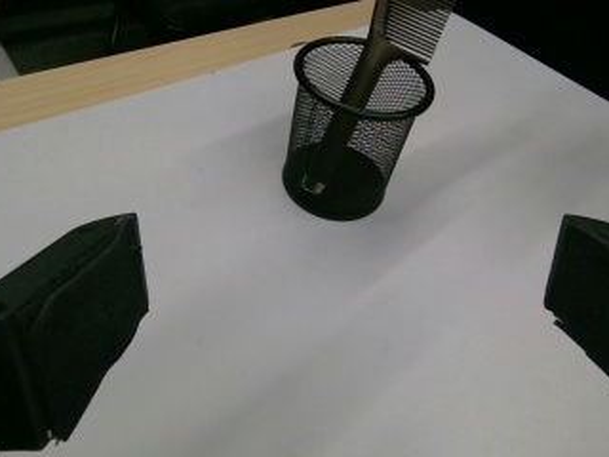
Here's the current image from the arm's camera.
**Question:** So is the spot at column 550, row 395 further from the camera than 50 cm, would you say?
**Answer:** No

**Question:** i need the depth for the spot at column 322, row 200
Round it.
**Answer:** Roughly 30 cm

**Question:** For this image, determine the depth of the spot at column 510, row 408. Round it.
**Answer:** Roughly 24 cm

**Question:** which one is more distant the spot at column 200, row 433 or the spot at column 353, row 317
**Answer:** The spot at column 353, row 317

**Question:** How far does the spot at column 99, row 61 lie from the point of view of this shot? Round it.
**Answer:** Roughly 43 cm

